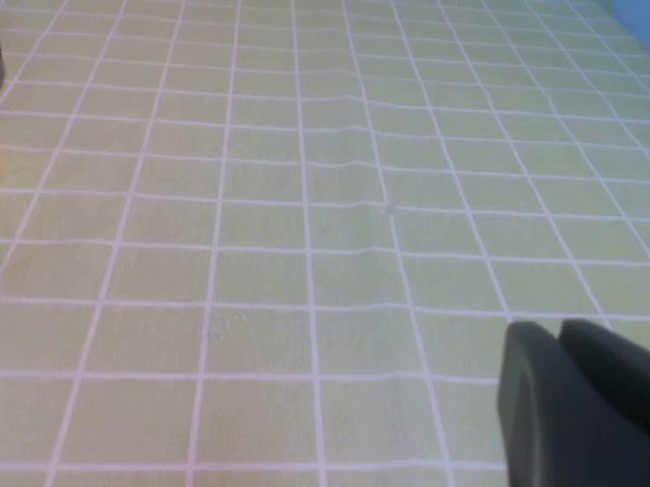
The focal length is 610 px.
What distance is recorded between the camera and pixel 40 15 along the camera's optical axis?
1.893 feet

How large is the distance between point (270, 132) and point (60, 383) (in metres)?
0.26

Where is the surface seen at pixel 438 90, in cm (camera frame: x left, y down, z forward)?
(-10.4, -15.0, 56.0)

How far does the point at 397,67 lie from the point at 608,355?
1.714ft

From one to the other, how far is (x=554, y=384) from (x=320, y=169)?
36.9 centimetres

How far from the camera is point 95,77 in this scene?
19.84 inches

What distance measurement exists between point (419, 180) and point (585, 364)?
36.3 cm

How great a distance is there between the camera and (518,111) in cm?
55.3

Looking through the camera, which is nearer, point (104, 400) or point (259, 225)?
point (104, 400)

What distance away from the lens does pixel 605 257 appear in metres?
0.40

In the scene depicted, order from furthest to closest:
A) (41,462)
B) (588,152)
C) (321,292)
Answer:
(588,152), (321,292), (41,462)

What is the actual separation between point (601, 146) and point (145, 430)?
434 mm

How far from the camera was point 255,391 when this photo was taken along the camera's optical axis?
0.957 feet

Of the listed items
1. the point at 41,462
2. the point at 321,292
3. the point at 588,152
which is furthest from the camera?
the point at 588,152

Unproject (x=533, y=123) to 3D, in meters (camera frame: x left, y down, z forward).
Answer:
(-0.183, -0.116, 0.540)

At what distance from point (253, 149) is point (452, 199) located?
149mm

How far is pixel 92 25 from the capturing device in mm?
572

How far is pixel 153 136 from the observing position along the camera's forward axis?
1.483 feet

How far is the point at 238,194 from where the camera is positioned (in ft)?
1.36

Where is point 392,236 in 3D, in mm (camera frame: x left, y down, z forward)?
(-45, -13, 398)

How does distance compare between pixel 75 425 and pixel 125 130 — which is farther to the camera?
pixel 125 130

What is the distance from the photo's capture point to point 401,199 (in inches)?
16.91

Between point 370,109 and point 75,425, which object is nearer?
point 75,425
